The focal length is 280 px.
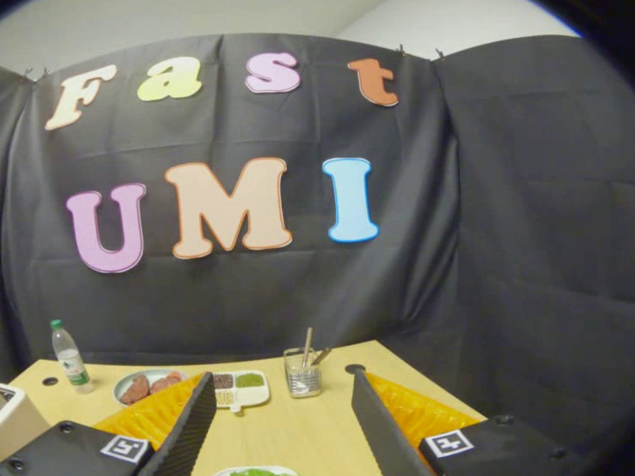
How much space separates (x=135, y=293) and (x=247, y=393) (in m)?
0.53

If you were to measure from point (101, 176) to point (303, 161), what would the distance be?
708 millimetres

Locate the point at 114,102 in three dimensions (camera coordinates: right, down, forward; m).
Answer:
(-0.734, -0.629, 0.743)

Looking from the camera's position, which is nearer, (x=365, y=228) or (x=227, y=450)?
(x=227, y=450)

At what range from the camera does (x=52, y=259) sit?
2.156 ft

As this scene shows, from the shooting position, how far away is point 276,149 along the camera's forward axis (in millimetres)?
921

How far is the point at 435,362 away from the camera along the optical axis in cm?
95.5

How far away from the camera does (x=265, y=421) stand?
0.45 metres

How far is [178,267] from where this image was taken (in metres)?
0.81

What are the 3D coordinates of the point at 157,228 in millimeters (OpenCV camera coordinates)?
(-502, -48, 792)

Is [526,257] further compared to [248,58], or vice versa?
[248,58]

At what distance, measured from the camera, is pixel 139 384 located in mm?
505

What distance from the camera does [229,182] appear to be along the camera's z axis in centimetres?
87.1

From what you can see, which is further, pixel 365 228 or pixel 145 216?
pixel 365 228

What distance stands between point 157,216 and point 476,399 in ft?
4.48

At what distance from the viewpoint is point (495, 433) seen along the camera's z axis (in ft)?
0.18

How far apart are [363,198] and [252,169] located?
397 mm

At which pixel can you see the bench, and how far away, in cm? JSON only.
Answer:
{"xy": [297, 434], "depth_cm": 41.1}
